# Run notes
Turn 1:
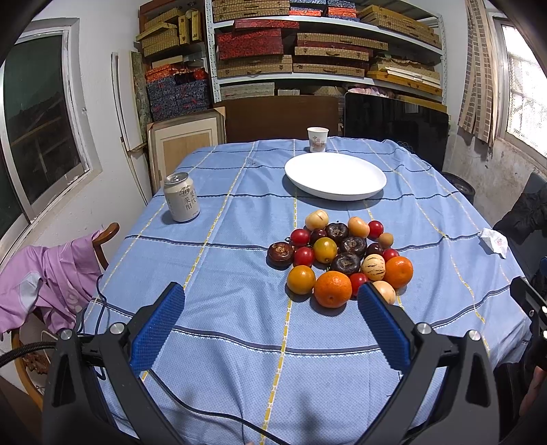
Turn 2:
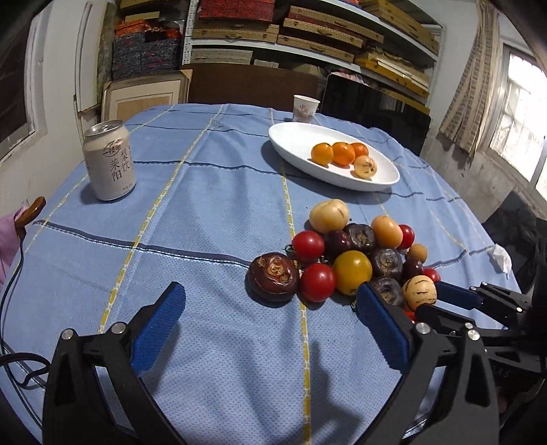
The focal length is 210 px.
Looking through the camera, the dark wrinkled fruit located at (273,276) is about 15.5 cm away.
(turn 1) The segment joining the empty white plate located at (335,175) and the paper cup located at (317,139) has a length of 19.3 cm.
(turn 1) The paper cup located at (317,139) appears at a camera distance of 64.6 cm.
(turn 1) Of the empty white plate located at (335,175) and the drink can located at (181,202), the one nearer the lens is the drink can.
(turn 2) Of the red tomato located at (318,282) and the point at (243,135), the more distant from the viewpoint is the point at (243,135).
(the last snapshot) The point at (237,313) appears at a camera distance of 14.8 cm.
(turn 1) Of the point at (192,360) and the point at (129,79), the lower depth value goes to the point at (192,360).
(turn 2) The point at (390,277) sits 16.8 cm from the camera.
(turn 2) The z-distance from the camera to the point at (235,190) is 25.9 cm.
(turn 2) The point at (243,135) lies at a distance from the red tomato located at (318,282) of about 35.1 cm.
